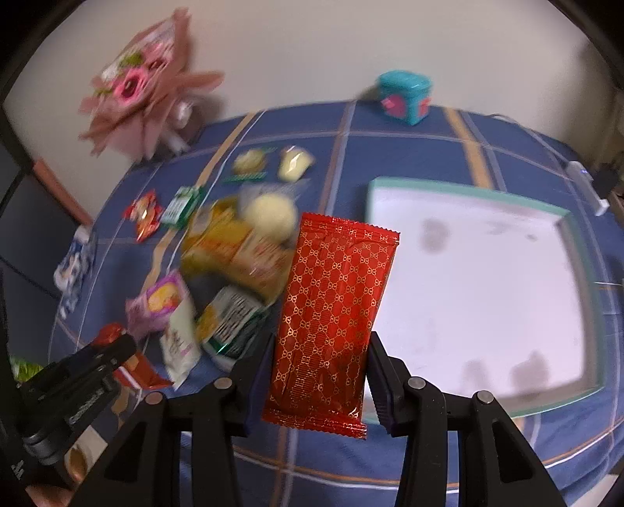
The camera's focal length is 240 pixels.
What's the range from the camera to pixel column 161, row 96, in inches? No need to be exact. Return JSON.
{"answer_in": 10}
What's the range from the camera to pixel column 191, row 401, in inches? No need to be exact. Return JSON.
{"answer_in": 3}
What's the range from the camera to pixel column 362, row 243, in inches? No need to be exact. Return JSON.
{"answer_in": 4}
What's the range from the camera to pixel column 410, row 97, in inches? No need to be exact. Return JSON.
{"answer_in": 11}
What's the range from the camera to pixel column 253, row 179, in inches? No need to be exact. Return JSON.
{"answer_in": 12}
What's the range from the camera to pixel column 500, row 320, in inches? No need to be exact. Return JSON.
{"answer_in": 7}
